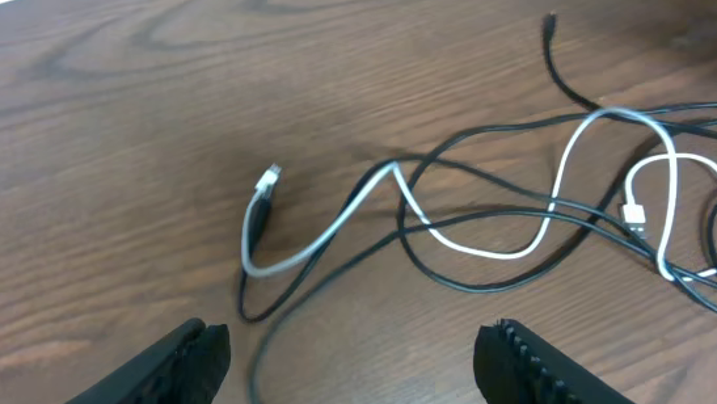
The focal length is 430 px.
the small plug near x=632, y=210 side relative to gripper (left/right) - right
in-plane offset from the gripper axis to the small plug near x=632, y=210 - 21.6 cm right; 8.4 cm down
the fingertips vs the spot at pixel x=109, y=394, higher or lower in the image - higher
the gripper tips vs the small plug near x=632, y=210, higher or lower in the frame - lower
